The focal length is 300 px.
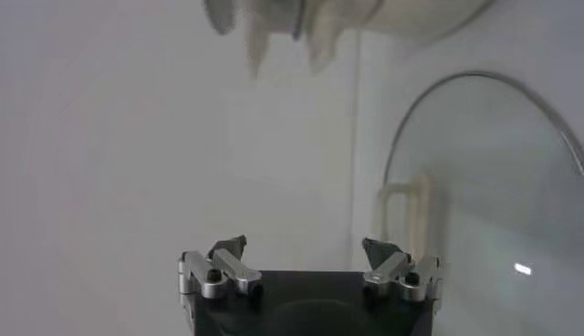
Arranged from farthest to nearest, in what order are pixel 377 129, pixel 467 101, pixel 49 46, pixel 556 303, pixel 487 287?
pixel 49 46, pixel 377 129, pixel 467 101, pixel 487 287, pixel 556 303

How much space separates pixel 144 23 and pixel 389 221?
1.662 ft

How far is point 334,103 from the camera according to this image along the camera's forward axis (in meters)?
0.558

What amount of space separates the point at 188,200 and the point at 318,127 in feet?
0.906

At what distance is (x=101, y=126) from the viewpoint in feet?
1.709

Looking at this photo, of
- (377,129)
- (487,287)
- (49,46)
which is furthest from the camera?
(49,46)

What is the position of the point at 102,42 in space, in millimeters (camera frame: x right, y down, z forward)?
(-323, -215, 504)

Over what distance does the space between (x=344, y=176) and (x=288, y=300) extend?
448 millimetres

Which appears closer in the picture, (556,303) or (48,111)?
(556,303)

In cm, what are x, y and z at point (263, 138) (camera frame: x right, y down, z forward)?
(-5.5, -5.7, 55.4)

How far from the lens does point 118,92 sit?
517 millimetres

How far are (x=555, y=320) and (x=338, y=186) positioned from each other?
1.342 feet

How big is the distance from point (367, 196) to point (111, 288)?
0.502 metres

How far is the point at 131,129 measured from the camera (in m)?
0.529

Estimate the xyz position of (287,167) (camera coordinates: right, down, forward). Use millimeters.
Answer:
(-10, -4, 565)

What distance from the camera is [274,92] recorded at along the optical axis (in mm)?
546

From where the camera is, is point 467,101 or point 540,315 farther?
point 467,101

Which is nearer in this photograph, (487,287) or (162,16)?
(487,287)

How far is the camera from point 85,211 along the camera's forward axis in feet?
1.758

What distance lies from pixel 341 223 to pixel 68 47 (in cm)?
57.1

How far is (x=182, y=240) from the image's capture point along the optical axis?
22.18 inches

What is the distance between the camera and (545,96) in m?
0.182

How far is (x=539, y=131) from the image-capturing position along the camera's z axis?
0.610 feet
